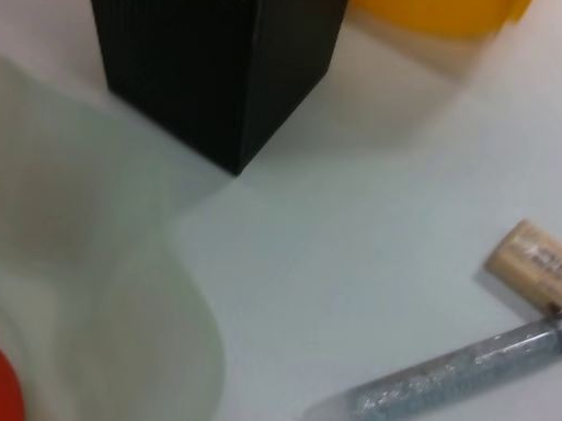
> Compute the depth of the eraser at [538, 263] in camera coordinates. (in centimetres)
26.2
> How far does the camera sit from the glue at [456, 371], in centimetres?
24.0
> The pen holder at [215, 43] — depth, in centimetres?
21.3
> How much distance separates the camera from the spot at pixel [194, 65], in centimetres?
22.9
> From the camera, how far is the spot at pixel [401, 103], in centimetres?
30.5
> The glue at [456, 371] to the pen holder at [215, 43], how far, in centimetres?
14.1
